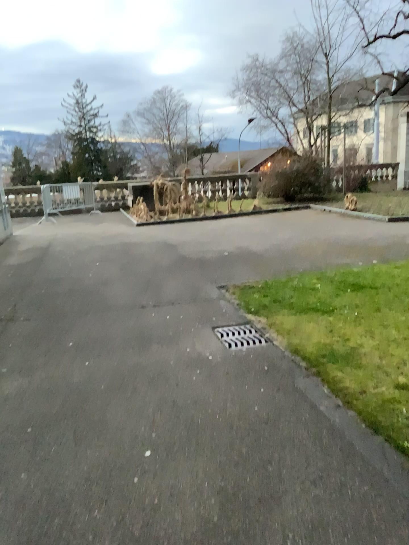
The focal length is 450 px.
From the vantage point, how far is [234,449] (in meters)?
2.42

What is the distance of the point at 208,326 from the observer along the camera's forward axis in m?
4.31

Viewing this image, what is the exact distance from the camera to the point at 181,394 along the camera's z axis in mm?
3045

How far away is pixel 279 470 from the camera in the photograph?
2240 mm

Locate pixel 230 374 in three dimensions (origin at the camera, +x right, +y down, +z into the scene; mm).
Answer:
(192, 784, 3285)

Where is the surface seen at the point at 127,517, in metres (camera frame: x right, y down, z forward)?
(-0.33, 1.10, 1.99)

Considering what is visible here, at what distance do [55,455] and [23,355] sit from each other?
1520 mm

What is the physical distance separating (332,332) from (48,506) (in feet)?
8.58

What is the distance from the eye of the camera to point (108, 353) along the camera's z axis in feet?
12.3

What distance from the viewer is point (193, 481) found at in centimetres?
219

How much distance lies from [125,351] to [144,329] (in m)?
0.50

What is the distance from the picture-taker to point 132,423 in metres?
2.71

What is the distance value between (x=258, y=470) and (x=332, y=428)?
568 millimetres

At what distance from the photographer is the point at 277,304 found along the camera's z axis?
476 cm

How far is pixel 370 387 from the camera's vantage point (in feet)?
9.61

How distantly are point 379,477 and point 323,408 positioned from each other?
0.62 meters

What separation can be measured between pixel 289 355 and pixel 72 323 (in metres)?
2.16

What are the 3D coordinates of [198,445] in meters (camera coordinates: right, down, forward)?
(-0.03, 0.97, 2.47)
